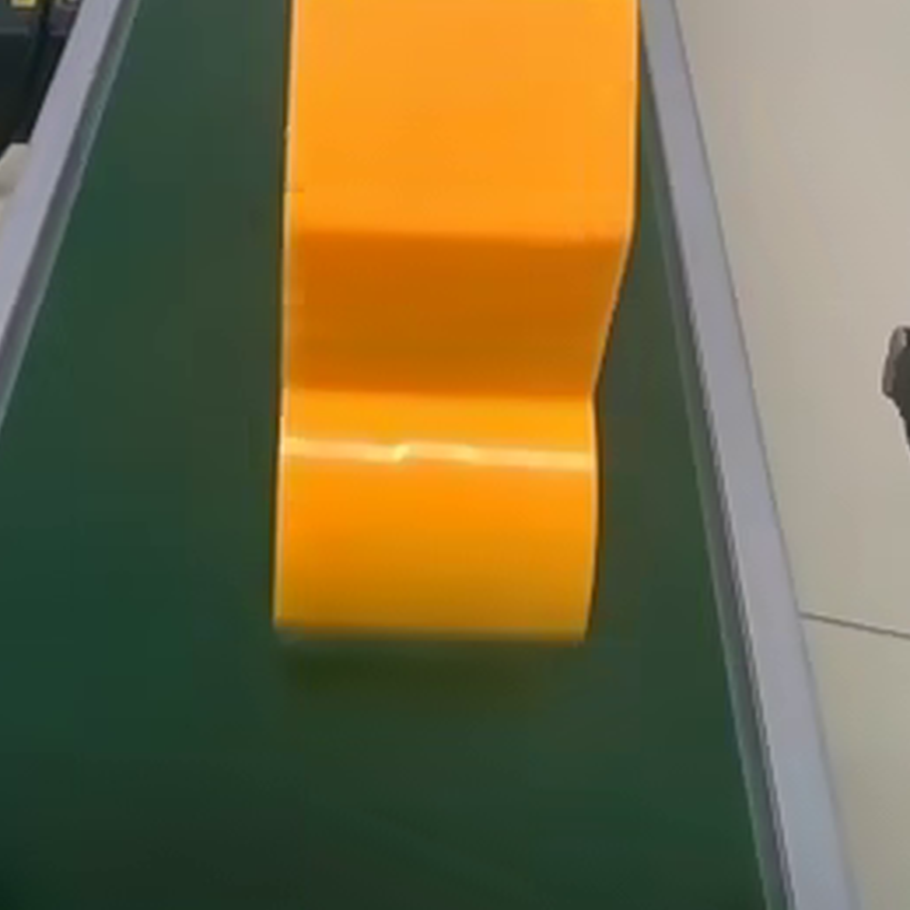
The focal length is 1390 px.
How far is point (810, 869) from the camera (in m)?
0.122
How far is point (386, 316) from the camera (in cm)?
12.6
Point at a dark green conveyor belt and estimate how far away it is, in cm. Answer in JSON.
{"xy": [176, 845], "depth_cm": 12.0}
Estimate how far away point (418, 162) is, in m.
0.117
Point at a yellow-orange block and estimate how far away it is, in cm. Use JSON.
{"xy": [463, 36], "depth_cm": 11.6}
